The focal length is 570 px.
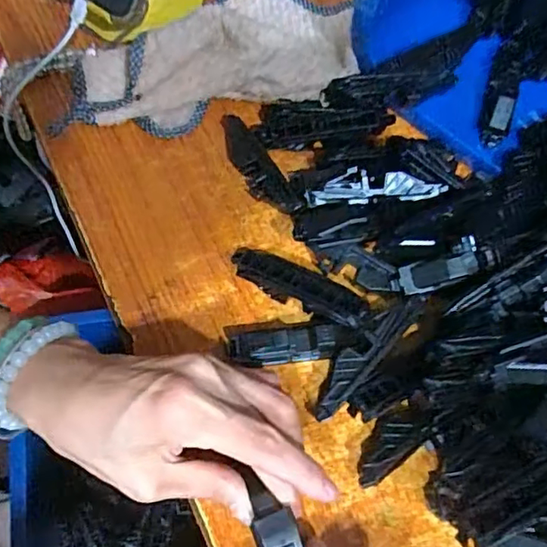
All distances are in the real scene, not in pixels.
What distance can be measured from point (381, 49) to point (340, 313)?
19.6 cm

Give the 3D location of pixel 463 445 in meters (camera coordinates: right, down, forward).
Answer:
(0.087, 0.079, 0.267)

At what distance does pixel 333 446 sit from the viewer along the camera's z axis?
295mm

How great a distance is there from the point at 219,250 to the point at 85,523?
39.3 centimetres

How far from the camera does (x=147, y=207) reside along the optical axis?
34.6 centimetres

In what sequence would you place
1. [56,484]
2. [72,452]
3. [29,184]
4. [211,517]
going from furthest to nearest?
[29,184] > [56,484] > [211,517] > [72,452]

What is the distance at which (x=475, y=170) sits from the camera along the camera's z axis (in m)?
0.36

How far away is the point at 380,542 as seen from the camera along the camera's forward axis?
27.8cm

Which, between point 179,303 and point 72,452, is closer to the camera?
point 72,452

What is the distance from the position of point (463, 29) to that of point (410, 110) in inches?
2.88

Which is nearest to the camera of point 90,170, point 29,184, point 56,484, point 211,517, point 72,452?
point 72,452

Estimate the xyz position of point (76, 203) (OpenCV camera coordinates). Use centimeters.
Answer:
(-12.1, -4.2, 34.2)

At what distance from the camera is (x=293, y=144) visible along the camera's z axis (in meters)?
0.37

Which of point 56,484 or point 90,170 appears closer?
point 90,170

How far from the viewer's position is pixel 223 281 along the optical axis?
327 millimetres

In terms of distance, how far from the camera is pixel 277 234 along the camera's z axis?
0.34 m

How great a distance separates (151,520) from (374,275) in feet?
1.34

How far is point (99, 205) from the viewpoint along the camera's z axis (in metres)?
0.34

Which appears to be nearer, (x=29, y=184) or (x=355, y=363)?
(x=355, y=363)

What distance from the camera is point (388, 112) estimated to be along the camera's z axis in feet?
1.21

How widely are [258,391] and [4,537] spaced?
2.375 feet

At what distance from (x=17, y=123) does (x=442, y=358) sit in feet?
1.06

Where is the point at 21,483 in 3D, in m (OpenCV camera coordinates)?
(-0.256, 0.212, 0.567)
